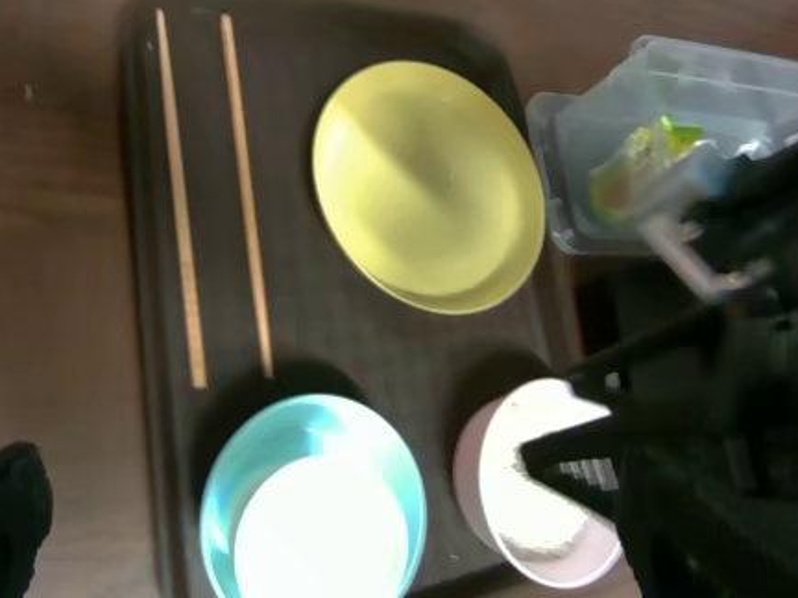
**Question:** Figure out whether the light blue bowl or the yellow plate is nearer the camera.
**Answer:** The light blue bowl.

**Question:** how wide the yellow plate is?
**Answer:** It measures about 18.6 cm.

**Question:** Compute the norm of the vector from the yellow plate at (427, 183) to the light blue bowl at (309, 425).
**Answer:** Best guess: 20.6 cm.

